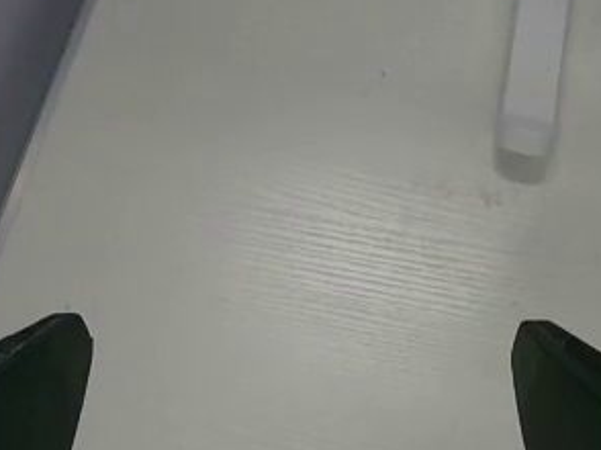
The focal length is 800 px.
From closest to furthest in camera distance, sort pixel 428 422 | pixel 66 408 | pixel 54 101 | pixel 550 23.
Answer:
pixel 66 408 < pixel 428 422 < pixel 550 23 < pixel 54 101

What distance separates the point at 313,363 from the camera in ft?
1.405

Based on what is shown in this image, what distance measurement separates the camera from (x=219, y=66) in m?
0.499

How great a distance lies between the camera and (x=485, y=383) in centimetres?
41.2

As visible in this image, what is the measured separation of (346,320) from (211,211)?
102 mm

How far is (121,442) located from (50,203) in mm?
151

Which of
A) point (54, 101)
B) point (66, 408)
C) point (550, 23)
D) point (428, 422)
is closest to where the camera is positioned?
point (66, 408)

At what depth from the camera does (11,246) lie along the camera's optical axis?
0.477 metres

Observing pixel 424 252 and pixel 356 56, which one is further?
pixel 356 56

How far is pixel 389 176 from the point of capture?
18.08 inches

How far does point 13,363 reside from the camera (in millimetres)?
119

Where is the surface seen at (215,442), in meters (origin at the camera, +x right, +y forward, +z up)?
(-0.045, 0.421, -0.115)

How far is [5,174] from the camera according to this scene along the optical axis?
0.520m

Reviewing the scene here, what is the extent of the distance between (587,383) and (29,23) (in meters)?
0.487

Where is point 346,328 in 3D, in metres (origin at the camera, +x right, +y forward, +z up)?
(0.025, 0.433, -0.056)

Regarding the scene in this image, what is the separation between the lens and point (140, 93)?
1.641ft

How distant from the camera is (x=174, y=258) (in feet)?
1.508

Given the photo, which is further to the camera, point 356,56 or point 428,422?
point 356,56

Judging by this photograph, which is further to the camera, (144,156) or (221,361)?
(144,156)

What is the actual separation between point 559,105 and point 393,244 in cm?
12.8

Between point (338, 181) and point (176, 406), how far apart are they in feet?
0.507

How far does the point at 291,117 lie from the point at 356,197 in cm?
6.5

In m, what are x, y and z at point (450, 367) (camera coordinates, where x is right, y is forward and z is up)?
(0.079, 0.418, -0.075)
